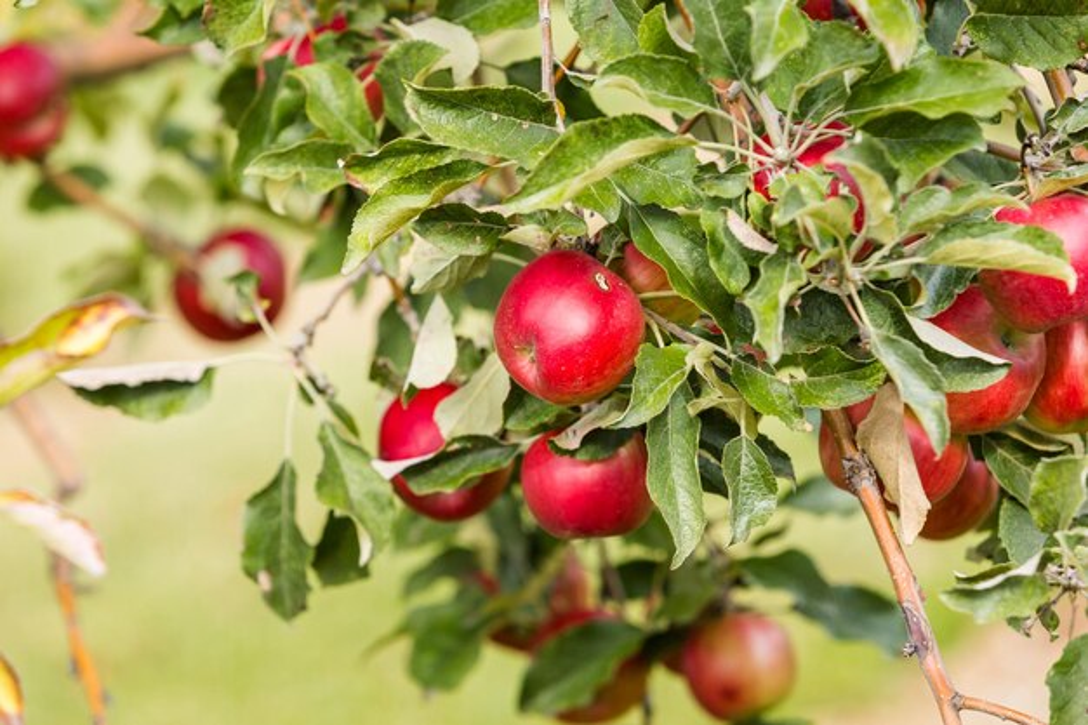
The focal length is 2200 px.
Determine the length of the yellowing leaf at (894, 459).
7.3 cm
Of the red apple at (920, 449) and the green leaf at (590, 159), which lies nearer to the camera?
the green leaf
What's your best estimate of how long the red apple at (920, 449) is?
7.3 cm
What is the distance between the camera and the yellowing leaf at (894, 459)?
104.6 cm
